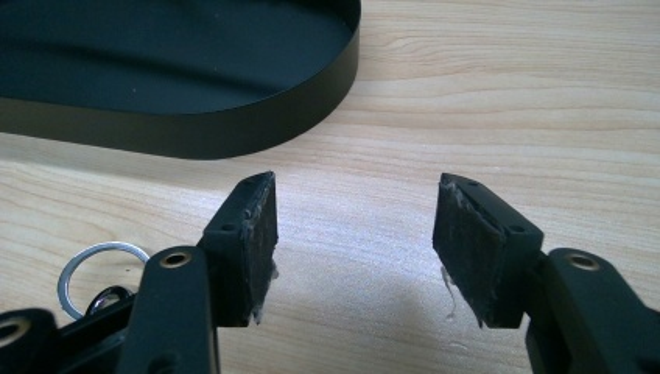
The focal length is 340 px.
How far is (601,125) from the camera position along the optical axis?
163 millimetres

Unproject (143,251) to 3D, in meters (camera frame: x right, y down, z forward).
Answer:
(-0.073, 0.026, 0.133)

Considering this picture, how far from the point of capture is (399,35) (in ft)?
0.691

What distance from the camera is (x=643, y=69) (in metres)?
0.185

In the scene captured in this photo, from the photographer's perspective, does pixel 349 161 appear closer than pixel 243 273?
No

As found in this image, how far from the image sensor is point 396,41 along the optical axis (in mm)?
207

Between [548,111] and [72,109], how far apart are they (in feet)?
0.728

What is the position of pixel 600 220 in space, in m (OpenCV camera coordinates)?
(0.109, 0.014, 0.135)

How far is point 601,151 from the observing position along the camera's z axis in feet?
0.505

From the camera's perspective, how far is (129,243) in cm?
13.6

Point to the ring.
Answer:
[100, 275]

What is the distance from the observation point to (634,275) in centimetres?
12.2

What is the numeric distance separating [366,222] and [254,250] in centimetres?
7.0

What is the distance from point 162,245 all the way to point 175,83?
98mm

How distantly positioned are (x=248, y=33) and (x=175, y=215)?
0.421 ft

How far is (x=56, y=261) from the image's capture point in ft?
0.440

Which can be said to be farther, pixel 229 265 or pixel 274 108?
pixel 274 108

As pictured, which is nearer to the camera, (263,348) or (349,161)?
(263,348)
